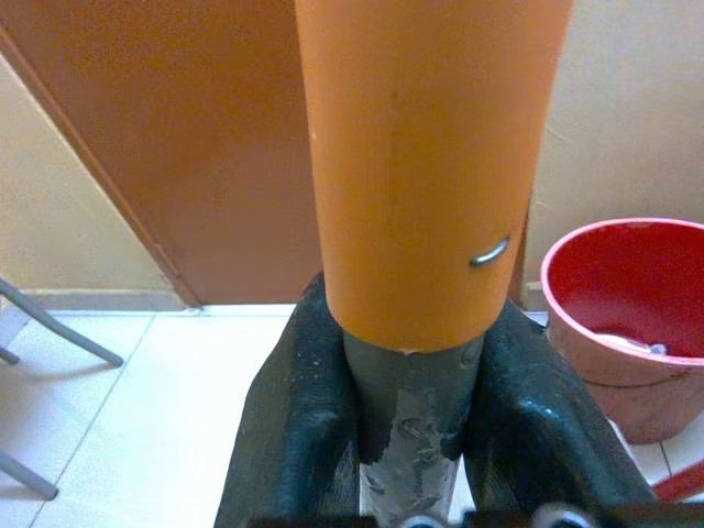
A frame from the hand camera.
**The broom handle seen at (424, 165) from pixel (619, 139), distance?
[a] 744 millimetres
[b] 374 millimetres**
a

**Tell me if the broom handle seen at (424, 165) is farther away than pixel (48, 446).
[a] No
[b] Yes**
a

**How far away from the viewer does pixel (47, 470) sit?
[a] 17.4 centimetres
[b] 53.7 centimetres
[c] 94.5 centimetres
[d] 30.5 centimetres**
c

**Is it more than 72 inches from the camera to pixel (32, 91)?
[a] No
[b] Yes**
a

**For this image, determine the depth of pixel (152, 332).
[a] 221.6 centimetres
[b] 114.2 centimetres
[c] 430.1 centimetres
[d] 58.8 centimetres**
b

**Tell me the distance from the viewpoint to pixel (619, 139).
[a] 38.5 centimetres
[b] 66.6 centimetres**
b

